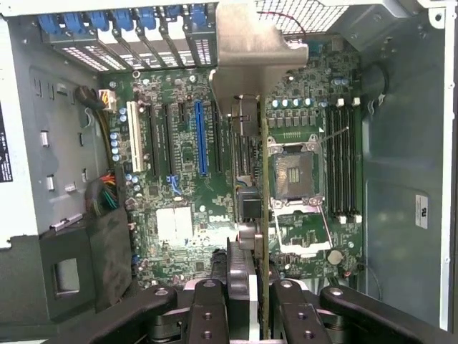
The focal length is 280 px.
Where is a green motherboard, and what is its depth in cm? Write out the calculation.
Location: (204, 192)
Edges: (127, 189), (360, 155)
Size in the image = √((360 − 127)² + (189 − 155)²) = 235 px
True size ≈ 30.6 cm
Distance = focal length × true size / size in the image = 280 × 30.6 / 235 = 36.5 cm
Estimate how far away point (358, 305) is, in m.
0.09
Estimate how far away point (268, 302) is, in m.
0.11
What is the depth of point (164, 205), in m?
0.37
